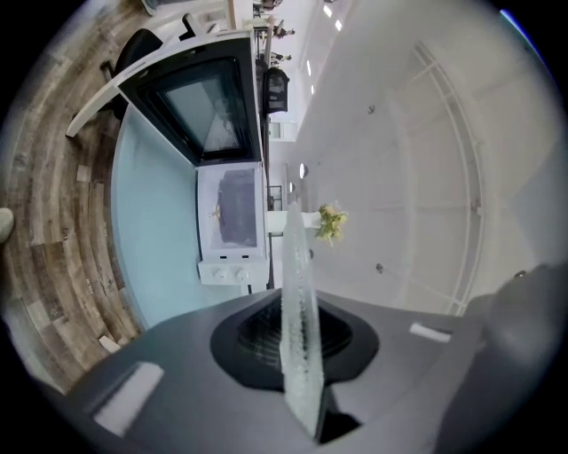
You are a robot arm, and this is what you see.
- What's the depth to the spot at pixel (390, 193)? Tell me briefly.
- In camera coordinates, the spot at pixel (390, 193) has a depth of 2.23 metres.
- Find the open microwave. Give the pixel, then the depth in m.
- (229, 223), 0.42 metres
